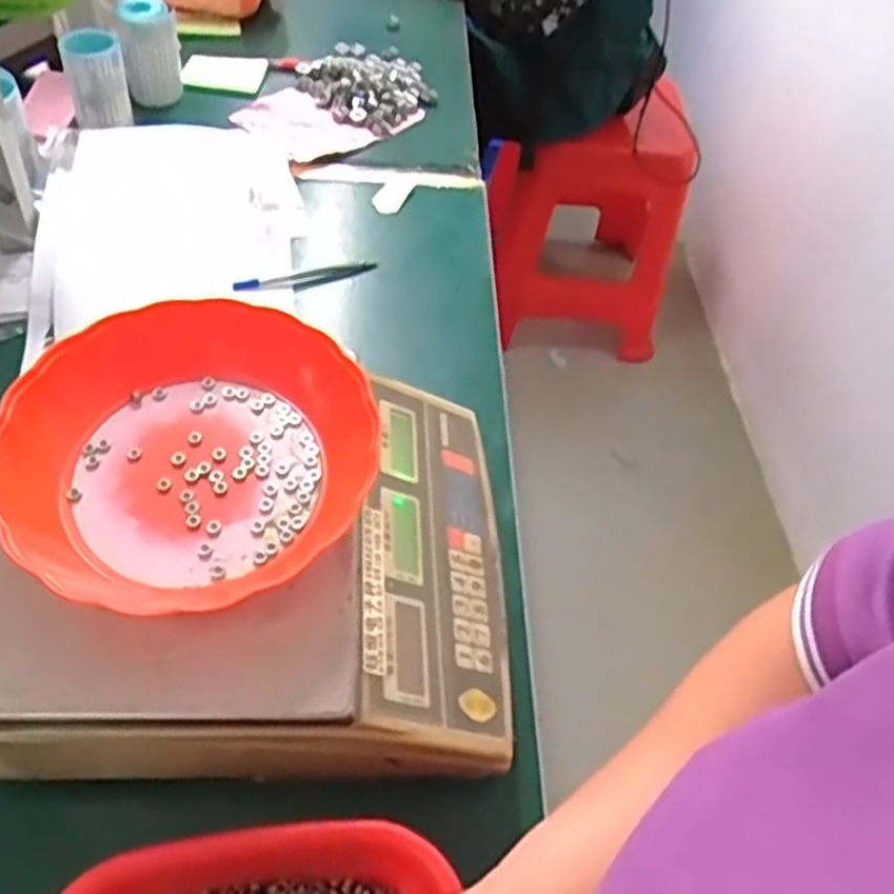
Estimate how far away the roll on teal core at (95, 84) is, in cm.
88.4
